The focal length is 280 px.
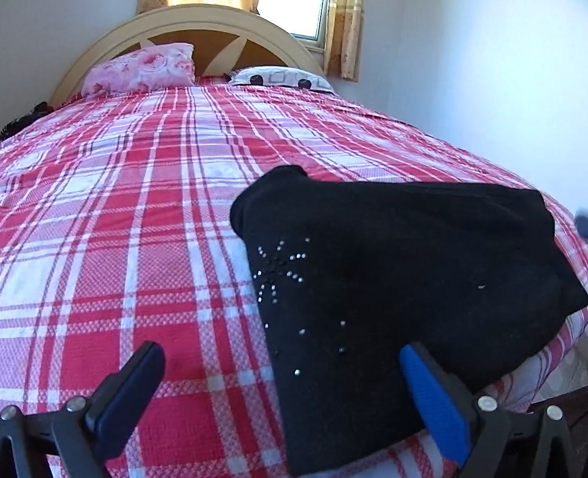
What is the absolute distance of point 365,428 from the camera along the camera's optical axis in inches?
3.32

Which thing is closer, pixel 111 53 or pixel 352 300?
pixel 352 300

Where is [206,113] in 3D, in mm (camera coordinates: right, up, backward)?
(-189, 283, -561)

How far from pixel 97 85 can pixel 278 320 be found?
140.6 cm

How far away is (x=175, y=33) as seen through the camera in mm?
1269

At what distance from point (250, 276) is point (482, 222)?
16.4 cm

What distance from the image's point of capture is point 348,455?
0.080 m

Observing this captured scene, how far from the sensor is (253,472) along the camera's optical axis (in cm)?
8.0

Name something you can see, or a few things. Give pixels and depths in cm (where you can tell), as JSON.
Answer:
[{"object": "bed", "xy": [104, 235], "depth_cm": 17.7}, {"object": "pink floral pillow", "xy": [141, 69], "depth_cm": 97.1}, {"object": "patterned pillow", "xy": [279, 76], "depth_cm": 137.3}, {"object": "headboard", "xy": [206, 23]}]

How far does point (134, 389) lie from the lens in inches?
2.78

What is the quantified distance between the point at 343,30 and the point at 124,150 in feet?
6.403

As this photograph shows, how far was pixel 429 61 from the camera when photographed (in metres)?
1.676

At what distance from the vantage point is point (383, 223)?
0.148 m

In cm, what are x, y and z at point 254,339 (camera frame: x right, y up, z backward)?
(-1.9, -4.9, -13.2)

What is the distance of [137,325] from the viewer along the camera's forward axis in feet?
0.399

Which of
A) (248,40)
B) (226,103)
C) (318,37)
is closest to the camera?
(226,103)

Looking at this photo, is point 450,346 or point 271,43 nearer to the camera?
point 450,346

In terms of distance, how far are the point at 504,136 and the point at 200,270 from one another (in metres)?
1.915
